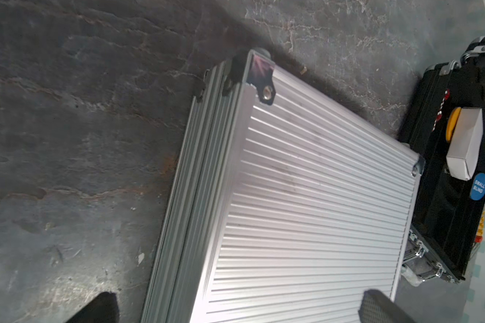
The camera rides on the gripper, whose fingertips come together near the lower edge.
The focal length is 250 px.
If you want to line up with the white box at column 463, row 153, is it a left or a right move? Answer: Right, that's it.
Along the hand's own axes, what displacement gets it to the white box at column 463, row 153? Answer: Move the gripper 11.5 inches to the right, 1.6 inches down and 9.1 inches forward.
